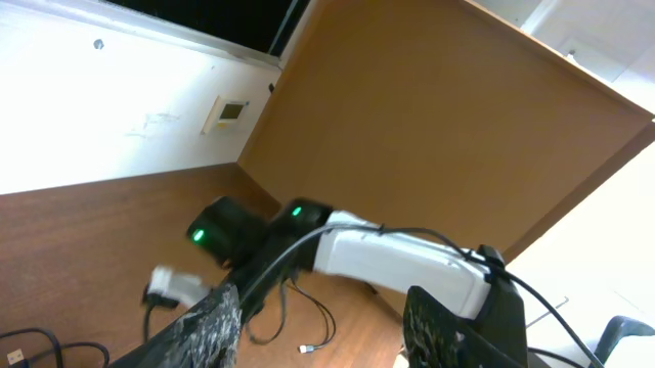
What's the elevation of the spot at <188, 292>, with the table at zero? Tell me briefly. It's 23.7 centimeters up.
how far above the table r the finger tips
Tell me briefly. I'd estimate 52.1 centimeters.
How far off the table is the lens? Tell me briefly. It's 58.4 centimeters up.
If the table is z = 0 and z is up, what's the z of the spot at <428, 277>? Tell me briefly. Its height is 43.2 centimeters.
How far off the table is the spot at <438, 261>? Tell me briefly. Its height is 45.1 centimeters.
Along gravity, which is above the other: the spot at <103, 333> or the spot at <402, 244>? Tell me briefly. It's the spot at <402, 244>.
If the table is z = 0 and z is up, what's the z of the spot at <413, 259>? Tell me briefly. Its height is 43.7 centimeters.
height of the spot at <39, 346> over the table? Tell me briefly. It's 0.0 centimeters up.
